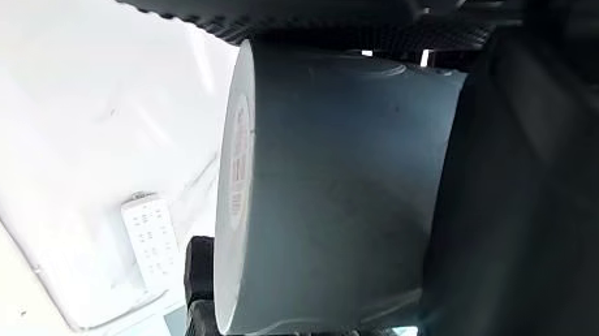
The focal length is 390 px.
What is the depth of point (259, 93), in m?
0.069
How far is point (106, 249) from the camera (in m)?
0.710
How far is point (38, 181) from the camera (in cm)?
59.1
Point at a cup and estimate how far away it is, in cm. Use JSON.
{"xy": [328, 203], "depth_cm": 6.8}
